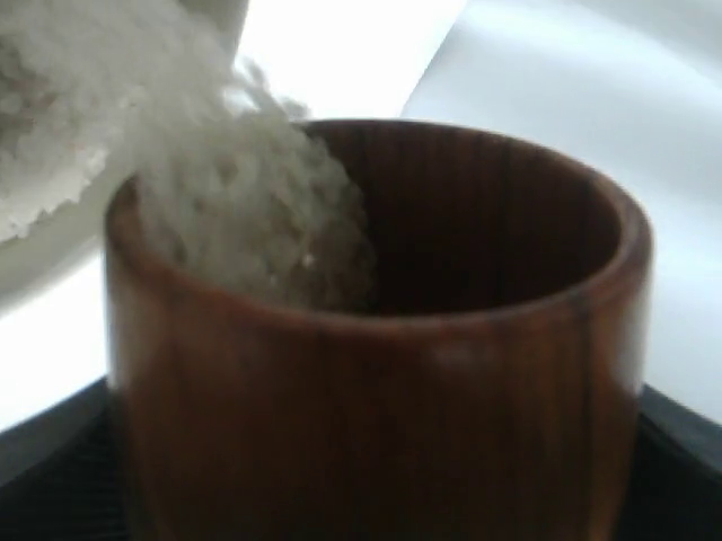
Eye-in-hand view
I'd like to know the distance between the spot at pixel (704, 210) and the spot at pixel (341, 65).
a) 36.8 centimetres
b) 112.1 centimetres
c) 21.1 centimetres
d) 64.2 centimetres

a

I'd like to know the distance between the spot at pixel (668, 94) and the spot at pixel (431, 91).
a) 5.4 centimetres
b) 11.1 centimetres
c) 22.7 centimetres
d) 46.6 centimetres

c

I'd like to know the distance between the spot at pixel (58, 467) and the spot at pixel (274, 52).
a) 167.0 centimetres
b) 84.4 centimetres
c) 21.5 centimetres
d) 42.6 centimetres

c

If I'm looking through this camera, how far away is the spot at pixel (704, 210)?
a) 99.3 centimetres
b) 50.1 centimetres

b

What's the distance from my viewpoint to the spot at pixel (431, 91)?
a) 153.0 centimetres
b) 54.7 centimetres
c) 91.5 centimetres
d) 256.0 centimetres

b

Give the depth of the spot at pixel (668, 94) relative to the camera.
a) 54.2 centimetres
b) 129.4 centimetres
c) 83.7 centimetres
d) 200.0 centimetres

a

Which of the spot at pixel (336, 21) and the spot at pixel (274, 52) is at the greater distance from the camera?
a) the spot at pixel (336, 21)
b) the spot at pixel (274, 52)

a

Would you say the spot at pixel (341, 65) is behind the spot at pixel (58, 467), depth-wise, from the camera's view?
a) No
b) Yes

b

